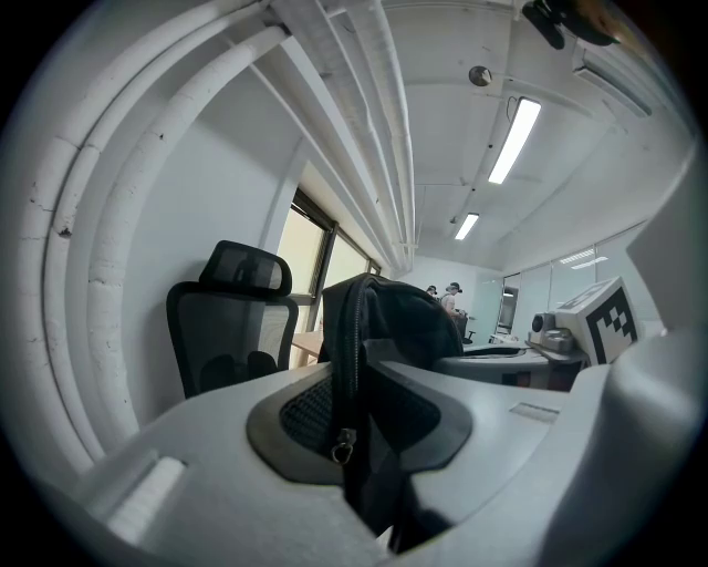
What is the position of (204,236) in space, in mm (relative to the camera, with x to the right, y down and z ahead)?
(-548, -161, 478)

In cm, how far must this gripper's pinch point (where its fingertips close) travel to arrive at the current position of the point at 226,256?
59.7

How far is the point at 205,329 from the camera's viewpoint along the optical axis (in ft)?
1.37

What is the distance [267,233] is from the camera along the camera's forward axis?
73.6 centimetres

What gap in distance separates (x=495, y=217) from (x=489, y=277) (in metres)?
1.85

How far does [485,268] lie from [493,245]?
78.1cm

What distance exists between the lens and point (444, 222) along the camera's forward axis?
3.78 m

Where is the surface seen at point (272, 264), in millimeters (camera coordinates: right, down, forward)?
(-340, -68, 653)

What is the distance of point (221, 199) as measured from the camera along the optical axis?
50.4cm

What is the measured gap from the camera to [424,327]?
14.6 cm

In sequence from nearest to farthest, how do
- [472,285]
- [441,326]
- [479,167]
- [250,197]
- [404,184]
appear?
[441,326]
[250,197]
[404,184]
[479,167]
[472,285]

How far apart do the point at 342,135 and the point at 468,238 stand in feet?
15.35

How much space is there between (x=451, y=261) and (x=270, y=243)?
4.85 metres

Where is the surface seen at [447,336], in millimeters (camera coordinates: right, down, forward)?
(91, 54, 146)

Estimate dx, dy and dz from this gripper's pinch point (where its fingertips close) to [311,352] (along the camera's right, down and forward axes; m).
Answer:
(-0.244, 0.343, 0.749)

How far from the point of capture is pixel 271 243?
77.1 cm

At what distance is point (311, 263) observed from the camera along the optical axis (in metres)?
1.66

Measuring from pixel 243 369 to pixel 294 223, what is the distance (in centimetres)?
112.3

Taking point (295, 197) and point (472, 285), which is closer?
point (295, 197)

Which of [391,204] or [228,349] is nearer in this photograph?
[228,349]

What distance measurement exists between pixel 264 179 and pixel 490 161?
2.83 metres

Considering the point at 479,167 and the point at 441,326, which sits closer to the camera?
the point at 441,326

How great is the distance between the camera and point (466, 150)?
1.68 m

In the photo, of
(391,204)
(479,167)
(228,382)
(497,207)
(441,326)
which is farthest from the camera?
(497,207)

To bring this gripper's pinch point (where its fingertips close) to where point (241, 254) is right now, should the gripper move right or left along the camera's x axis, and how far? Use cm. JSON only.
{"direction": "left", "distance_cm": 42.5}

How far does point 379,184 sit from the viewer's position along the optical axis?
124.9 centimetres

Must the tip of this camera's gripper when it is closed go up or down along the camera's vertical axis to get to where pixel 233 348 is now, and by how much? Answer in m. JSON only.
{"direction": "down", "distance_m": 0.190}
